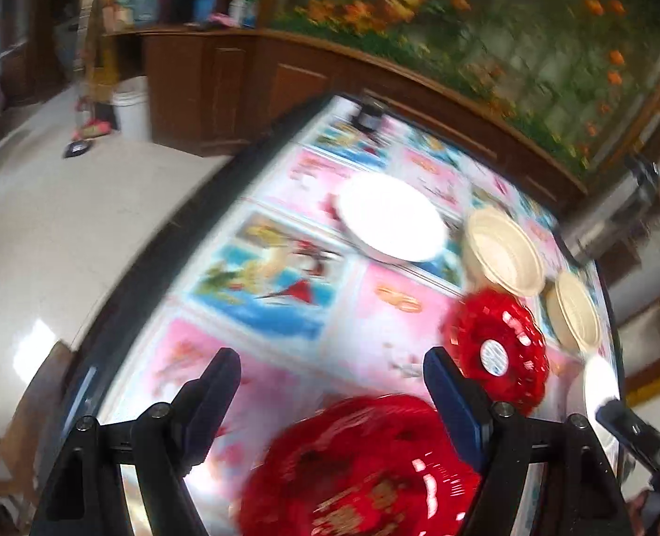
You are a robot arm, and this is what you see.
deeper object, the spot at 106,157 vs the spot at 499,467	the spot at 106,157
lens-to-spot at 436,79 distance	99 centimetres
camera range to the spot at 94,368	18 centimetres
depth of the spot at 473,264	33 centimetres
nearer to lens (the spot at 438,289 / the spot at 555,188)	the spot at 438,289
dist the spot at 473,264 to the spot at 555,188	128 centimetres
